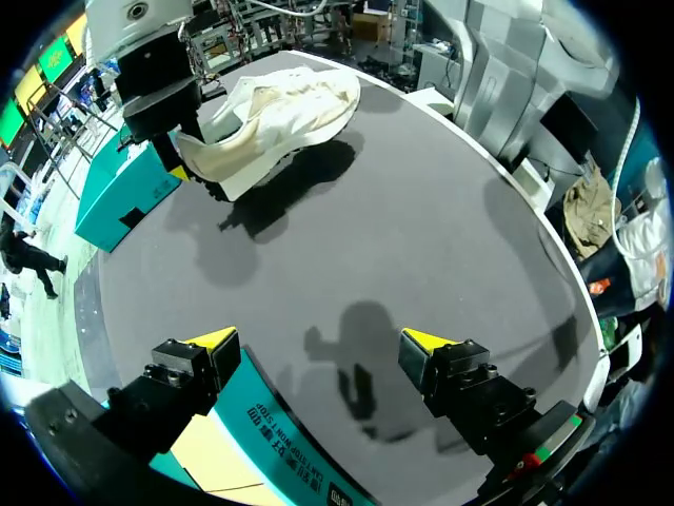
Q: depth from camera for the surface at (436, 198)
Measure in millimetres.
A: 358mm
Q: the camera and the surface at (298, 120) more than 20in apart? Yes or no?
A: No
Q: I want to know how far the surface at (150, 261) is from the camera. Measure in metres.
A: 0.357m
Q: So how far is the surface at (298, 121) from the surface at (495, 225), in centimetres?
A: 38.0cm
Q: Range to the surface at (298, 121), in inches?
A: 9.9in
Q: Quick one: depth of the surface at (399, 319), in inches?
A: 11.5in
